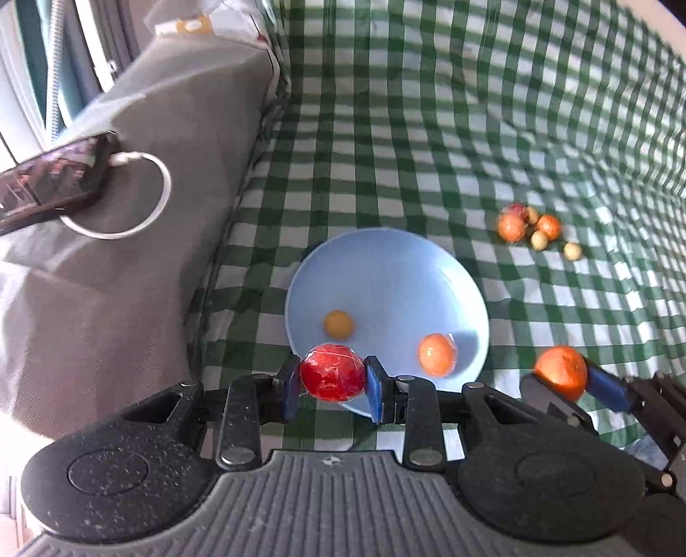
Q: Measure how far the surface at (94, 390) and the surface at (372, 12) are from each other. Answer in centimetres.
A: 61.8 centimetres
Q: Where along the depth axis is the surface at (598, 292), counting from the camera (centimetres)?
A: 34.7 centimetres
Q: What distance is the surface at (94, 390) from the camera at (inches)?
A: 5.8 inches
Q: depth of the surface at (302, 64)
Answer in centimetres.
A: 46.5 centimetres
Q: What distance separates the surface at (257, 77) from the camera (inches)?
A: 13.5 inches
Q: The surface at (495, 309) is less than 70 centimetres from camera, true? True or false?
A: true
